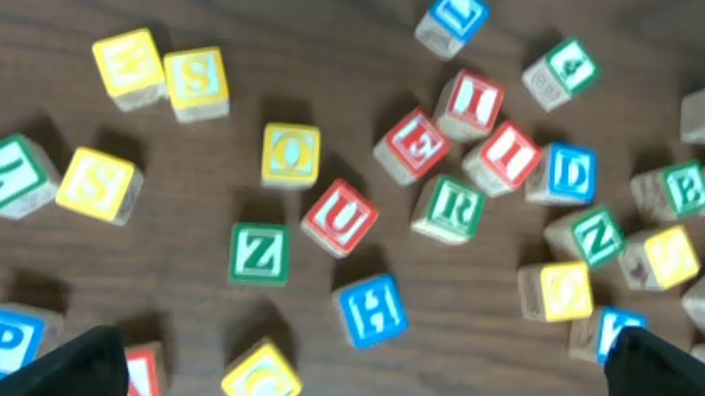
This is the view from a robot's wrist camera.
From where the picture was taken, point [326, 37] is about 34.0 centimeters away.
Looking through the camera, point [53, 196] is about 29.3 centimeters away.
Point [584, 167] lies at a distance from point [48, 295] of about 31.0 centimeters.
The picture puts point [503, 71] at a depth of 35.9 centimeters.
Point [48, 295] is at a depth of 29.4 centimeters.
